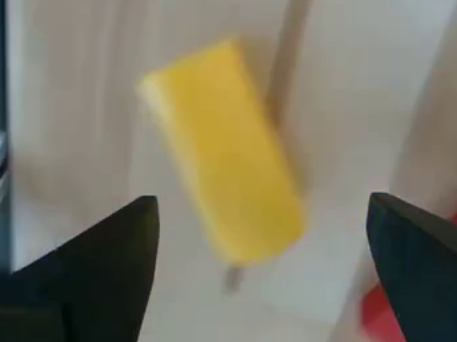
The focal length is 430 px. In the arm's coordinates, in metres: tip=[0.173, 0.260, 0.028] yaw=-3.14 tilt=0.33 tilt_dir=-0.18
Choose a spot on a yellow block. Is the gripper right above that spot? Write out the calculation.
Yellow block: at (225, 151)
Spot straight below the gripper: (285, 178)
Offset right in the image ≈ -0.017 m
Offset up in the image ≈ 0.008 m
Image right, in the arm's axes = (cos(yaw), sin(yaw)) = (cos(-3.14), sin(-3.14)) = (-1.000, -0.002)
Image up, in the arm's axes = (-sin(yaw), cos(yaw)) = (0.002, -1.000)
Move = offset right × image right + offset up × image up = -0.017 × (-1.000, -0.002) + 0.008 × (0.002, -1.000) = (0.017, -0.008) m
Target = tip + move = (0.173, 0.260) + (0.017, -0.008) = (0.190, 0.252) m
Length of the move = √(0.017² + (-0.008)²) = 0.019 m
Lined up (within 0.02 m)? 0.019 < 0.02, so yes
